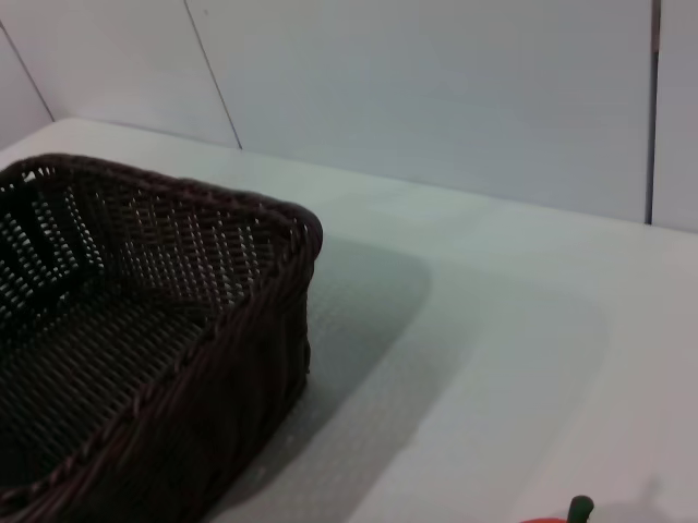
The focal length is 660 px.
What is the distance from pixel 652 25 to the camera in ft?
1.408
